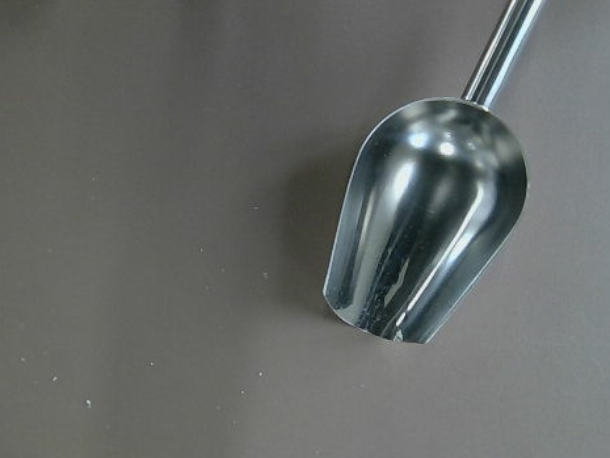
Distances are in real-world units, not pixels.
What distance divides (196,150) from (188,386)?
0.151 metres

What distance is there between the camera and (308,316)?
1.256 ft

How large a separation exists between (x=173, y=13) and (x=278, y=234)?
154 millimetres

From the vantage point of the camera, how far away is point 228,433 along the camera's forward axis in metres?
0.384

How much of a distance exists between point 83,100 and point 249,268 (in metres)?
0.151

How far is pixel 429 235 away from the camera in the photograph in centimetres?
35.7

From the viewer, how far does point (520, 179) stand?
1.107 feet

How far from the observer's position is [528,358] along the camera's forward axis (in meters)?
0.374

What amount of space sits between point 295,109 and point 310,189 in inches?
2.01

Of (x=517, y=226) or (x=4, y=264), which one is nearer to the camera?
(x=517, y=226)

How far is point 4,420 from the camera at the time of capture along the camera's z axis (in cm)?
39.2

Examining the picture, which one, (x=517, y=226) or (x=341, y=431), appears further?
(x=341, y=431)

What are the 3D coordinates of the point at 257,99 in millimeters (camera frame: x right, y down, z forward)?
(-30, -82, 388)

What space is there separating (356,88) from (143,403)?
0.242 m

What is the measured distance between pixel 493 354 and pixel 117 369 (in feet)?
0.788

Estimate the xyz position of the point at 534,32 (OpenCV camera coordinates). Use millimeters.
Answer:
(142, -121, 380)

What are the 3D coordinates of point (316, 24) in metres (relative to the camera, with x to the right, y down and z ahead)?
(0.007, -0.128, 0.387)

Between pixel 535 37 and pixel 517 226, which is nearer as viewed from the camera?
pixel 517 226

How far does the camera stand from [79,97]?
395 mm

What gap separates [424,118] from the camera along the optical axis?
0.347m

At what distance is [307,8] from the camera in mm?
388
